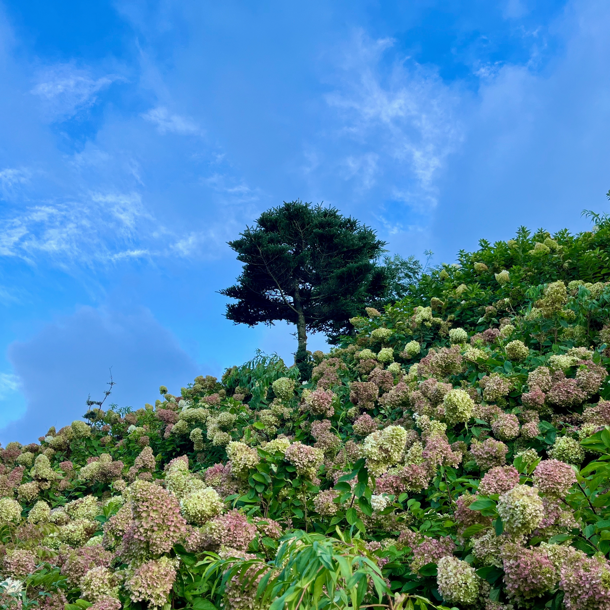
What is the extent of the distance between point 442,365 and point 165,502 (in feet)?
8.85

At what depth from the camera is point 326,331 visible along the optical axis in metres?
20.3

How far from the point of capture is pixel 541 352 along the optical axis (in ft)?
14.7

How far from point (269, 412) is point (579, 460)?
2.97 m

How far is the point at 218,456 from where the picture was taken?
5332 millimetres

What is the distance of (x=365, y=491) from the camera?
217 centimetres

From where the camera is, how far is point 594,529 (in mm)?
1997

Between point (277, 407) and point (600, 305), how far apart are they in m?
3.24

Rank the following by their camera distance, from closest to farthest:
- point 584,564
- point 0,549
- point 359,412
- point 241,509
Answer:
point 584,564
point 241,509
point 0,549
point 359,412

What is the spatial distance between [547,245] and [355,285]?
1149 cm

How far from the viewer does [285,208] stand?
19.7 m

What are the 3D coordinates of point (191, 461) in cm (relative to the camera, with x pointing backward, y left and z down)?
(-583, 135, 187)

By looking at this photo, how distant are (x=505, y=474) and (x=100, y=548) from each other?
7.12 feet

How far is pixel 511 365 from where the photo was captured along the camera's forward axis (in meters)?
4.05

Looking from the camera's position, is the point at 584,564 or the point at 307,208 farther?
the point at 307,208

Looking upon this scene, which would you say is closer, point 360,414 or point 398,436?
point 398,436

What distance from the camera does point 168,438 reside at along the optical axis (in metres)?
6.36

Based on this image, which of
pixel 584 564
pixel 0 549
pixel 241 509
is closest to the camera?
pixel 584 564

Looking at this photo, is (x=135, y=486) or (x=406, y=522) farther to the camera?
(x=406, y=522)

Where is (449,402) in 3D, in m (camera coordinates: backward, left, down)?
(-3.19, -0.94, 0.64)

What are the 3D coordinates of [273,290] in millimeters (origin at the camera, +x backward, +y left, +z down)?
(-19688, 1291, -574)

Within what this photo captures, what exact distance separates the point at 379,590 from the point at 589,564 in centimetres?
94

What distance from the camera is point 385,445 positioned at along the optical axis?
2.26 m
